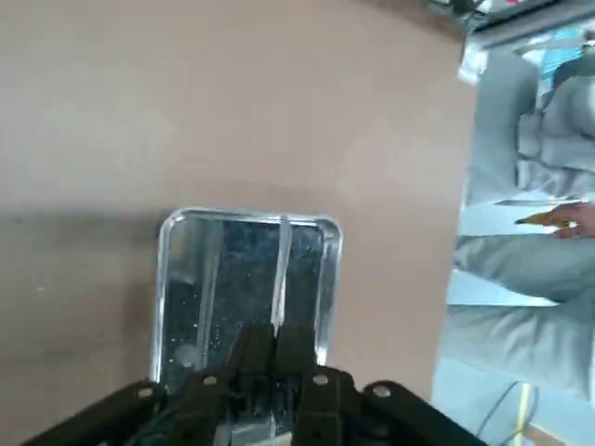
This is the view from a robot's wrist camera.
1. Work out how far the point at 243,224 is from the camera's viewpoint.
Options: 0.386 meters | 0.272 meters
0.386 meters
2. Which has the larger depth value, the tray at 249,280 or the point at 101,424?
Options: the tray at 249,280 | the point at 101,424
the tray at 249,280
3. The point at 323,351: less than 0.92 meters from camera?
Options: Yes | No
Yes
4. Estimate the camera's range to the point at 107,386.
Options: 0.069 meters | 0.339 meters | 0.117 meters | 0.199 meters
0.339 meters
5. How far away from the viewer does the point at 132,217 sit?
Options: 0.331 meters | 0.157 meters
0.331 meters
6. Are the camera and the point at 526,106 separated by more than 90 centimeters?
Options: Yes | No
Yes
